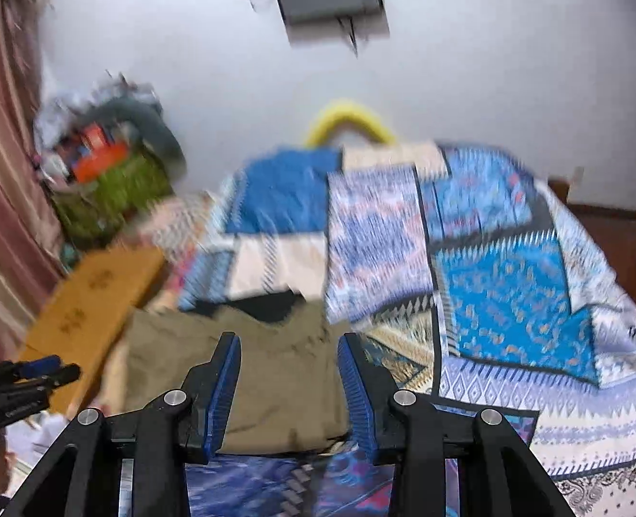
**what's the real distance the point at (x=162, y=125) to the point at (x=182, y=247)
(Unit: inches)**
36.8

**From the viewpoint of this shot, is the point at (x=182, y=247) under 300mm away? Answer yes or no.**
no

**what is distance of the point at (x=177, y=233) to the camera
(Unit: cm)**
78.3

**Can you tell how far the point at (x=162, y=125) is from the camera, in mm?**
1267

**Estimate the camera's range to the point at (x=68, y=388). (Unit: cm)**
36.1

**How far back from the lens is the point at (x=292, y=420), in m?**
0.226

